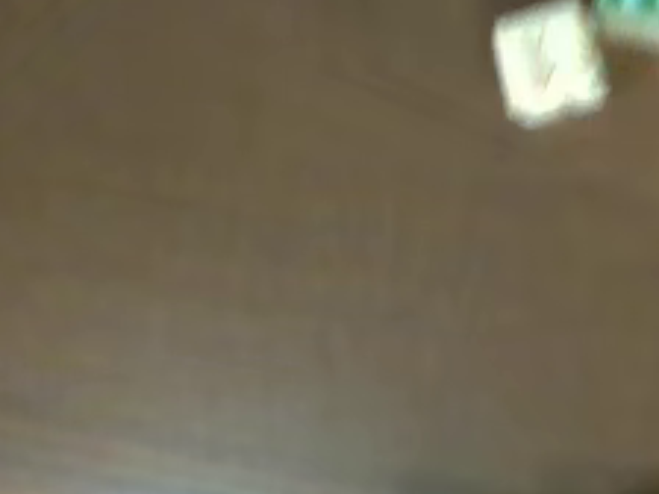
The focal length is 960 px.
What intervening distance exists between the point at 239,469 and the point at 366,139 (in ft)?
0.49

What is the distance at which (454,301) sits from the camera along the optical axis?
372 mm

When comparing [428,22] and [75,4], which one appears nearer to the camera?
[428,22]

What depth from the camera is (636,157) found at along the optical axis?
0.34 meters

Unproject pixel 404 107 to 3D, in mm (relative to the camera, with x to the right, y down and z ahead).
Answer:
(32, -55, 386)

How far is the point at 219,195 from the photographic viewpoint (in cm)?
42.4

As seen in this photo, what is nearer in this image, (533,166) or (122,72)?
(533,166)

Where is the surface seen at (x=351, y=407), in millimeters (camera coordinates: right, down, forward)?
(10, 66, 390)

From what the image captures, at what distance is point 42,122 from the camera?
470mm

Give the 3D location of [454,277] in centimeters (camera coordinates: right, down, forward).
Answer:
(5.0, 1.2, 37.2)

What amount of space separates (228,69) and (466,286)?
143mm

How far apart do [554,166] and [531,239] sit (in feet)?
0.10

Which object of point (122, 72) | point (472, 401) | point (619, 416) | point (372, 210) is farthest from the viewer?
point (122, 72)

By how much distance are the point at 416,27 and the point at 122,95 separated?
14.2cm

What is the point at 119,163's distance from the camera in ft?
1.47

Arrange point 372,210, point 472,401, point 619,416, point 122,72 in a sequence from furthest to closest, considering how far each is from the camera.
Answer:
point 122,72, point 372,210, point 472,401, point 619,416

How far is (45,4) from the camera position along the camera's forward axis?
1.551 ft

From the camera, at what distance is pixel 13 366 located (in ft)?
1.54

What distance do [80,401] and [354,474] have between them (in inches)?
5.46

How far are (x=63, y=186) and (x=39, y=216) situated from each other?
0.061ft

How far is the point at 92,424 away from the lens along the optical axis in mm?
448

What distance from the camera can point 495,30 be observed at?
1.216 feet

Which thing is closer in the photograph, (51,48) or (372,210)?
(372,210)
